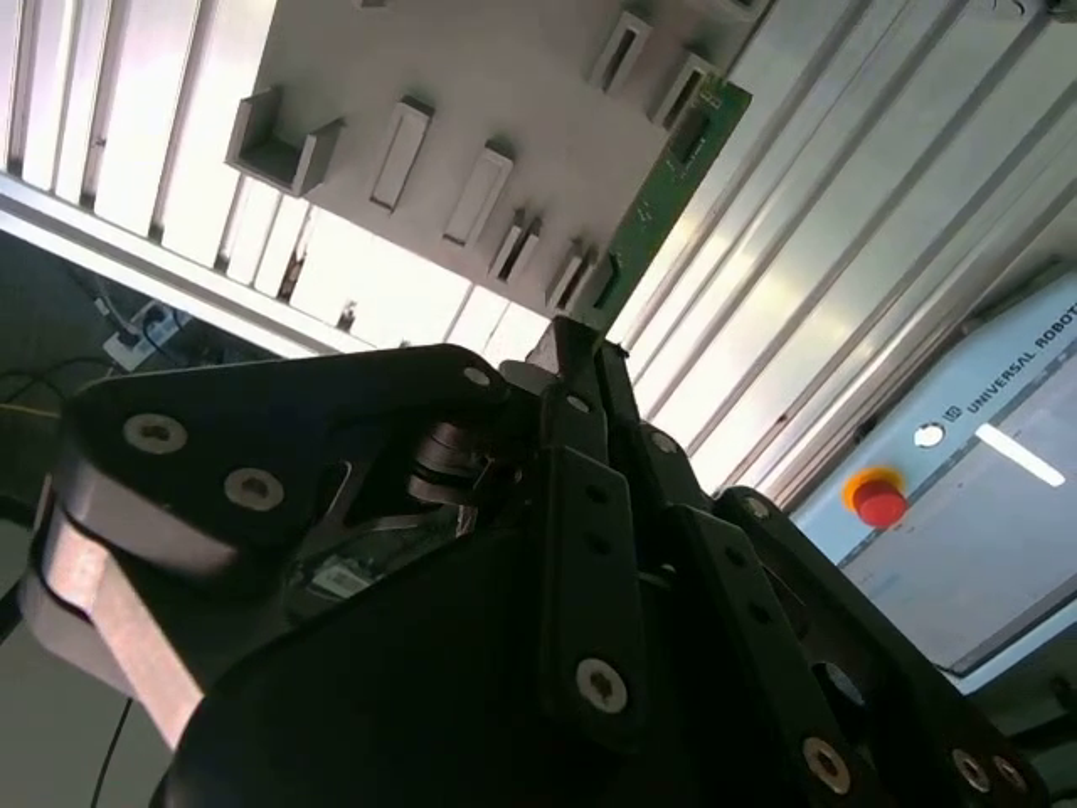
Exceeds 0.01 meters in width: the red button at 880,504?
[a] No
[b] Yes
-> b
